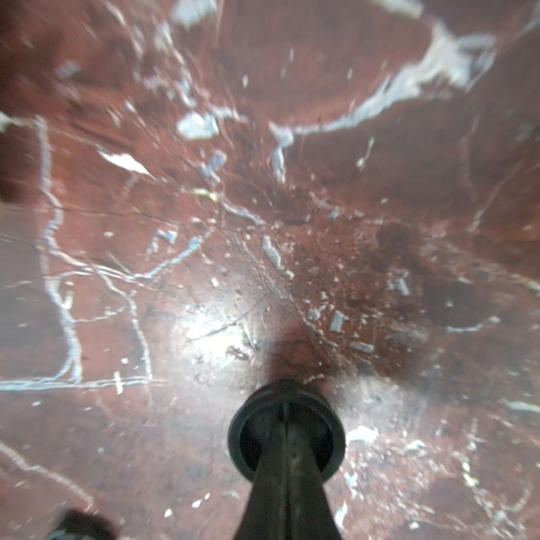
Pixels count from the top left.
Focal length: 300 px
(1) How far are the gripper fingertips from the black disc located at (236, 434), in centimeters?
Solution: 1.6 centimeters
